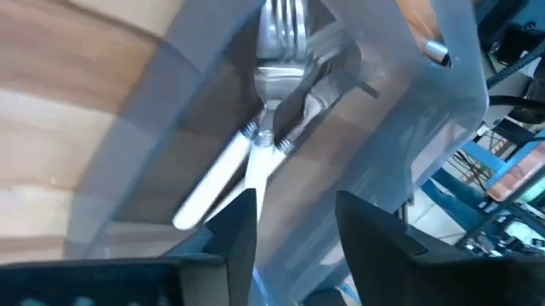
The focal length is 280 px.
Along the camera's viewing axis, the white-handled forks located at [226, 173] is 7.2 inches out.
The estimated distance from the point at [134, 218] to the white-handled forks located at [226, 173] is 2.7 inches.
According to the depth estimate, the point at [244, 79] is 6.2 inches from the camera.
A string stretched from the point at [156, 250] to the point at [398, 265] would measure 7.9 inches.
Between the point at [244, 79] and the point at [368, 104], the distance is 4.7 inches.
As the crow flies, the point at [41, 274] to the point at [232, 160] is 5.7 inches.
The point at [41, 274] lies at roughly 1.3 inches from the camera.
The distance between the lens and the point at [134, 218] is 7.1 inches.
